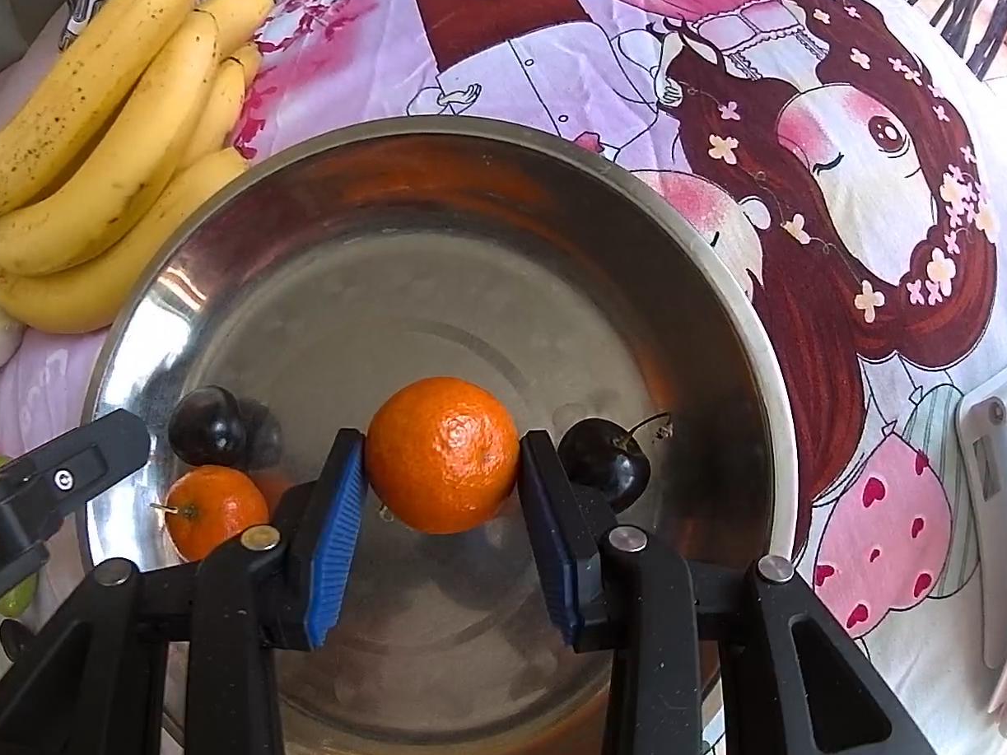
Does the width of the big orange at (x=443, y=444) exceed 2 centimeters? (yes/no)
yes

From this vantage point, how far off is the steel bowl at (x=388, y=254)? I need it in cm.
Depth: 18.4 centimeters.

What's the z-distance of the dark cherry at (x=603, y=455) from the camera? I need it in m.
I'd say 0.121 meters.

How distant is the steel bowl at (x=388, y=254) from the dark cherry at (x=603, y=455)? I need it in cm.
Somewhere around 10.5 centimeters.

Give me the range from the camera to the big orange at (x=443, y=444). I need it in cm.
Roughly 10.6 centimeters.

